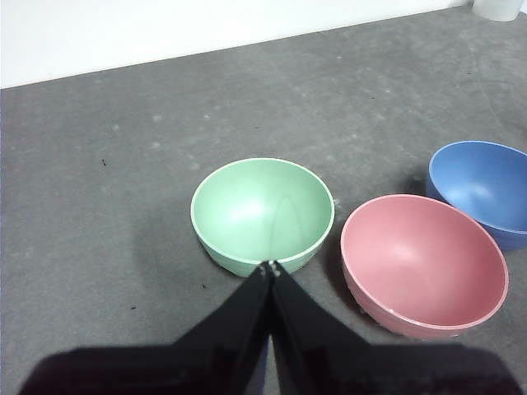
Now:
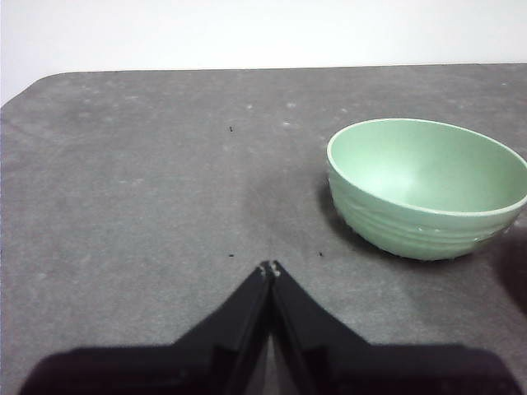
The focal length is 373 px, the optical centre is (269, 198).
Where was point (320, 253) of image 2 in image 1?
[203, 286]
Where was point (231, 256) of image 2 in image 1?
[134, 308]
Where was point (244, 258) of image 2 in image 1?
[145, 308]
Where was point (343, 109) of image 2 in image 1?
[206, 116]
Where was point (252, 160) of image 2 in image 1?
[132, 198]
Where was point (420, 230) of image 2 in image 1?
hidden
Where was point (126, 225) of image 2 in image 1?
[34, 303]
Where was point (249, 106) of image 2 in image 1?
[116, 127]
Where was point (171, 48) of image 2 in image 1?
[14, 63]
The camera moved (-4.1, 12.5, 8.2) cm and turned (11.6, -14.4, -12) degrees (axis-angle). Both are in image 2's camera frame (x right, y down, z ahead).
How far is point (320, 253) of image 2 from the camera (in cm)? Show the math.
In image 1: (203, 286)
Lens distortion: small
Corrected for the turn = (203, 286) rotated by (-11.6, 14.4, 12) degrees = (270, 361)
Disparity in y = 361 - 253 = 108 px
Pixels from centre = 361 - 198 = 163 px
Depth = (focal length * move down - pixels from centre * move ahead) / disparity = (373 * 12.5 - 163 * 8.2) / 108 = (4662.5 - 1336.6) / 108 = 3325.9 / 108 = 30.8 cm
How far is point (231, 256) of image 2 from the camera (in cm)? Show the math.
In image 1: (134, 308)
Lens distortion: small
Corrected for the turn = (134, 308) rotated by (-11.6, 14.4, 12) degrees = (199, 364)
Disparity in y = 364 - 256 = 108 px
Pixels from centre = 364 - 198 = 166 px
Depth = (focal length * move down - pixels from centre * move ahead) / disparity = (373 * 12.5 - 166 * 8.2) / 108 = (4662.5 - 1361.2) / 108 = 3301.3 / 108 = 30.6 cm
